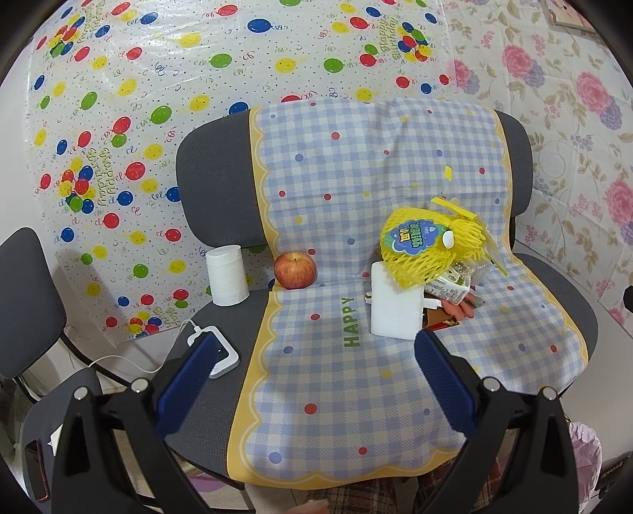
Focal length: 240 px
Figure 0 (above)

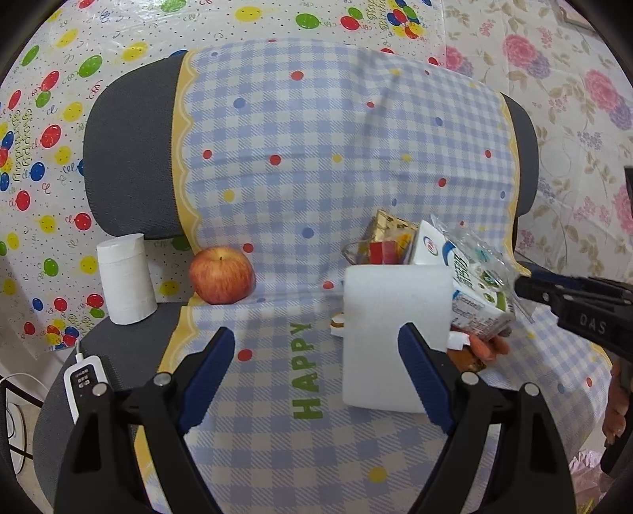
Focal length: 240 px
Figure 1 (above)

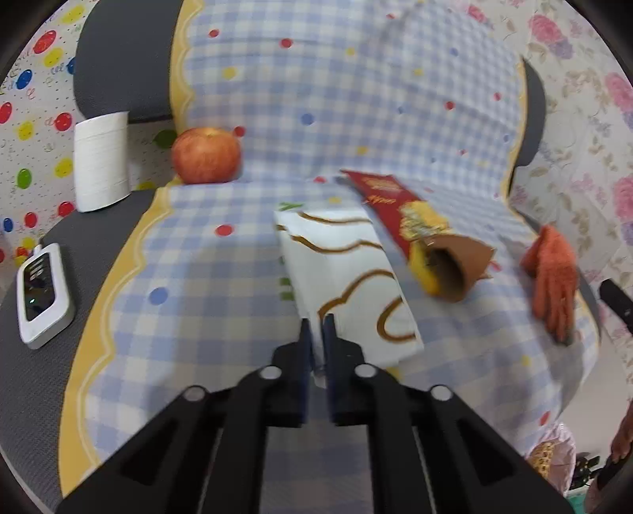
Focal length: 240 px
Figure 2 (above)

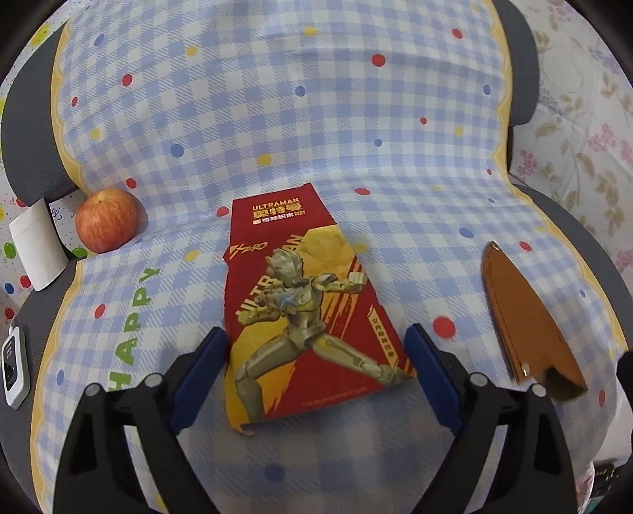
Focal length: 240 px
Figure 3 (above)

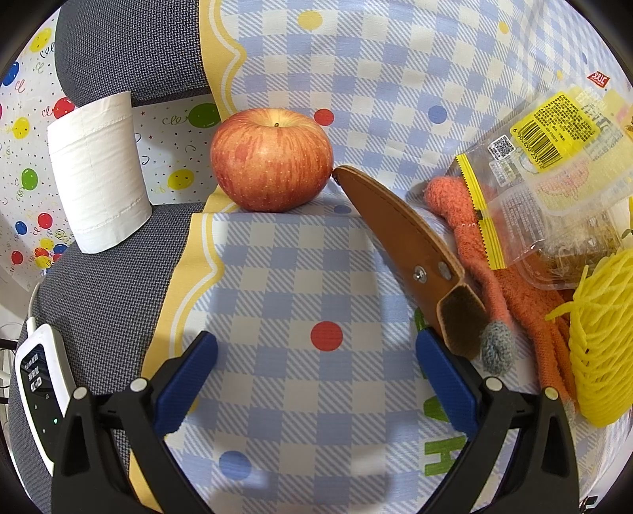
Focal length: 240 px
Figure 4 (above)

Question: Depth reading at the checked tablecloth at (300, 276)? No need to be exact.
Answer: about 13 cm

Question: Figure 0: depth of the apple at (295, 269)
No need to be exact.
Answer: about 45 cm

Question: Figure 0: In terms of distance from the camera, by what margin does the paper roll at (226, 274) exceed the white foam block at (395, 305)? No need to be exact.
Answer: about 13 cm

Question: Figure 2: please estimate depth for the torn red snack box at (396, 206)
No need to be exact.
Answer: about 23 cm

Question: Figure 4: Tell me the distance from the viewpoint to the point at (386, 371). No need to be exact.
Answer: about 10 cm

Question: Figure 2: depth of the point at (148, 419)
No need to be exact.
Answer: about 8 cm

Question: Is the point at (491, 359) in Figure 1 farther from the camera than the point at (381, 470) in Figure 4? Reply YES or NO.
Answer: YES

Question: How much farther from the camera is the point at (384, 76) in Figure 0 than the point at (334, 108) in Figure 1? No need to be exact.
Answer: 26 cm

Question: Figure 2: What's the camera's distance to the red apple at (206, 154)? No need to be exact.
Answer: about 22 cm

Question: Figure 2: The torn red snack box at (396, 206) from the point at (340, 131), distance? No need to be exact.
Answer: about 13 cm

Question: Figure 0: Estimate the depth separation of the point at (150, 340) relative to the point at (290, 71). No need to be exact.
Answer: about 22 cm

